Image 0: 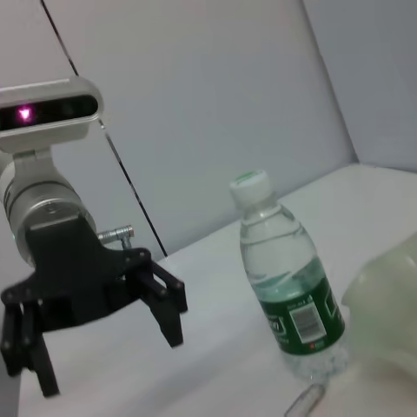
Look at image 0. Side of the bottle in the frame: right.
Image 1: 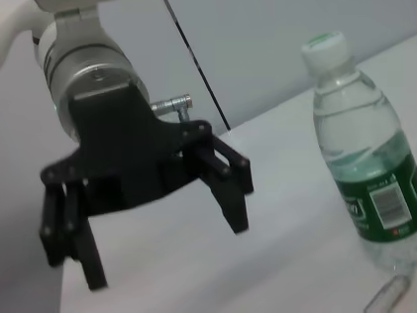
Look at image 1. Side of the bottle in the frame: right.
